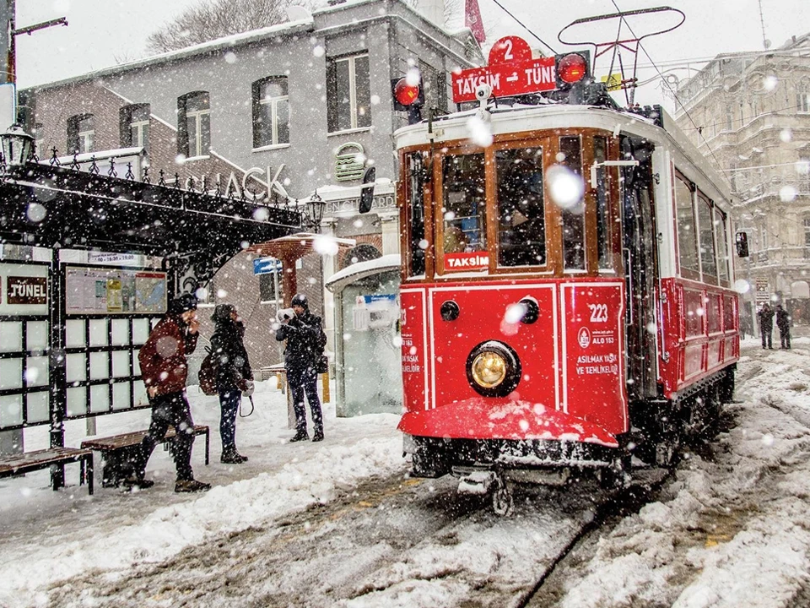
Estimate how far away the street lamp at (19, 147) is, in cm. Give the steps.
Endpoints: (16, 124), (16, 166)
True span ≈ 35.4 cm
Apparent span = 166 − 124 = 42 px
Focal length ≈ 750 px
Depth = focal length × true span / apparent span = 750 × 35.4 / 42 = 632.1 cm
